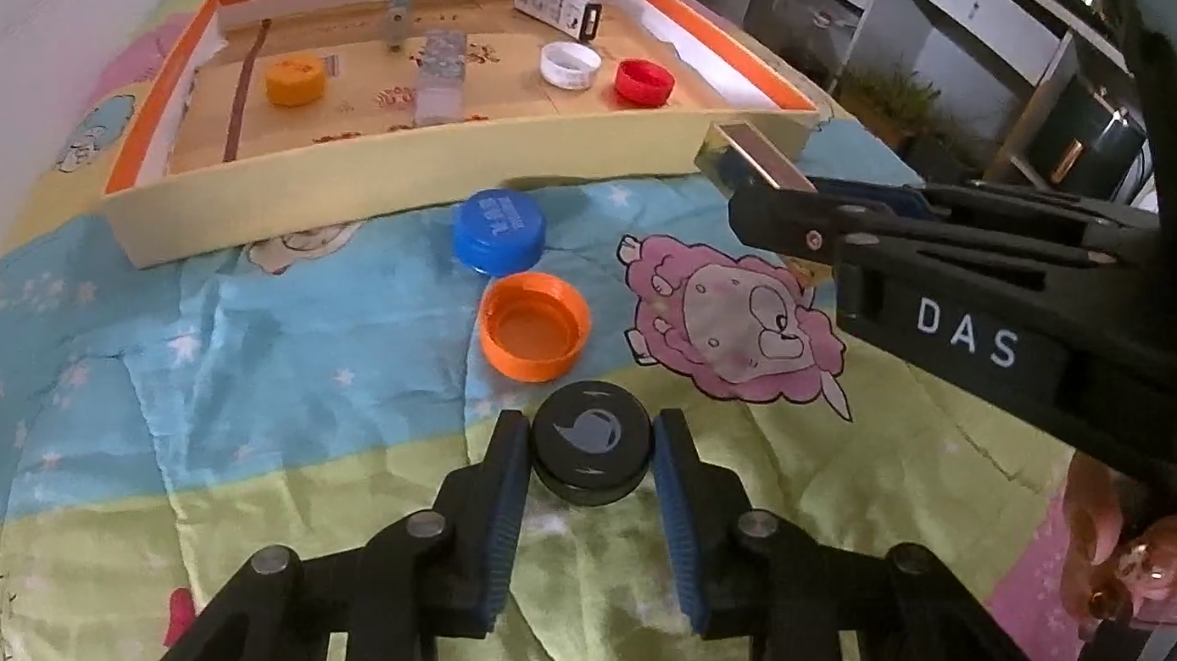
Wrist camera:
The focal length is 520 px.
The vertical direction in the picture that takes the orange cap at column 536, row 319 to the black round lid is down.
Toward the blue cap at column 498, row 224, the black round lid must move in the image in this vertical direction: up.
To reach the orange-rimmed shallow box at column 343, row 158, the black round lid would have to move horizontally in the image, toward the left.
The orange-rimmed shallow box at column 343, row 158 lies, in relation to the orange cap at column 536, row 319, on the left side of it in the image.
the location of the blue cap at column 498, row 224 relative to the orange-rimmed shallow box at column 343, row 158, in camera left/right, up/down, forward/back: 2 inches to the right, 1 inch down and 1 inch forward
